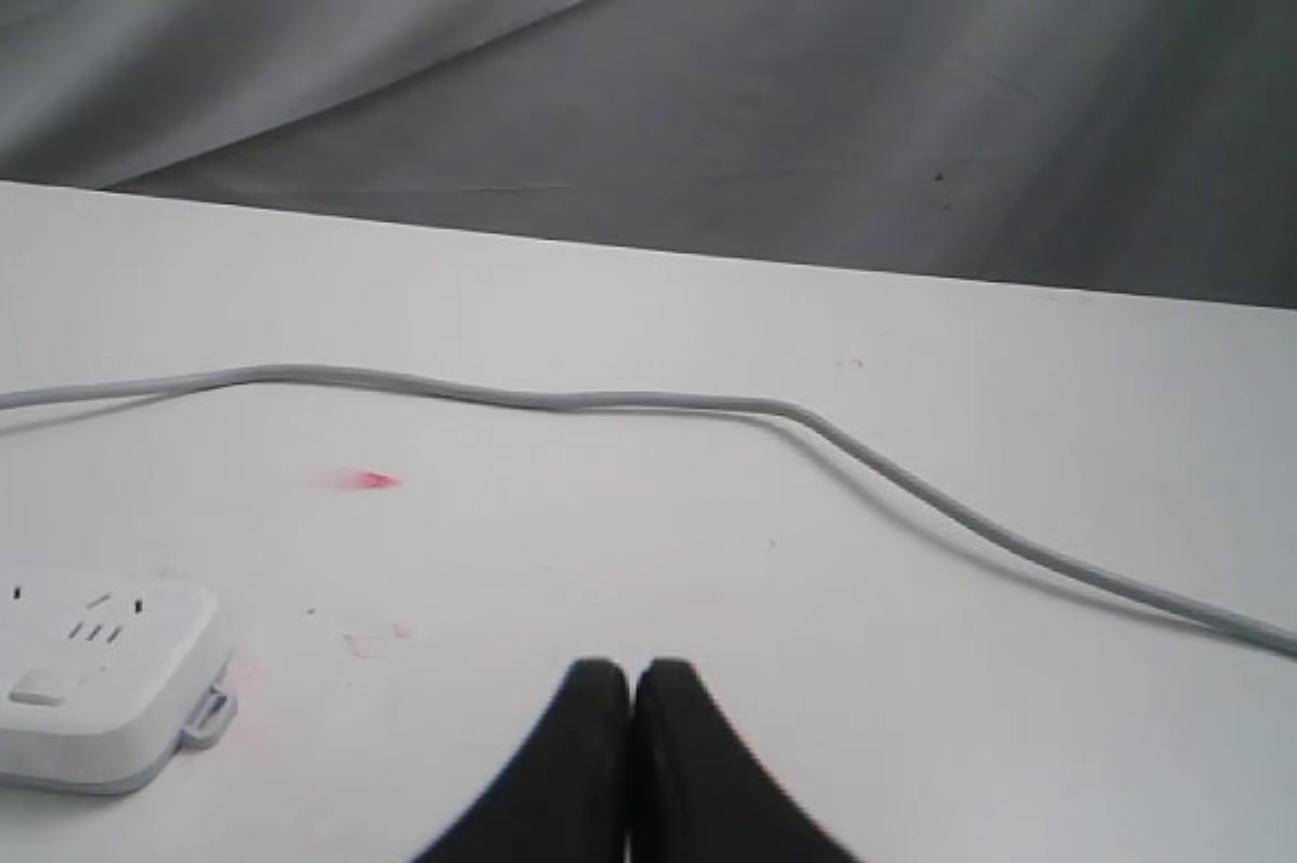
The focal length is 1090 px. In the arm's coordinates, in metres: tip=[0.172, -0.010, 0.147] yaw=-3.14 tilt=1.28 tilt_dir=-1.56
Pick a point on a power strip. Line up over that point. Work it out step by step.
Power strip: at (56, 679)
Spot straight below the gripper: below the image
Error right in the image ≈ -0.167 m
Error up in the image ≈ 0.154 m
Image right, in the arm's axes = (cos(yaw), sin(yaw)) = (cos(-3.14), sin(-3.14)) = (-1.000, -0.002)
Image up, in the arm's axes = (-sin(yaw), cos(yaw)) = (0.002, -1.000)
Move = error right · image right + error up · image up = -0.167 · (-1.000, -0.002) + 0.154 · (0.002, -1.000) = (0.167, -0.154) m
New position = tip + move = (0.172, -0.010) + (0.167, -0.154) = (0.339, -0.164) m
Distance to move = √(0.167² + (-0.154)²) = 0.227 m
Lined up before moving (within 0.02 m)? 0.227 ≥ 0.02, so no
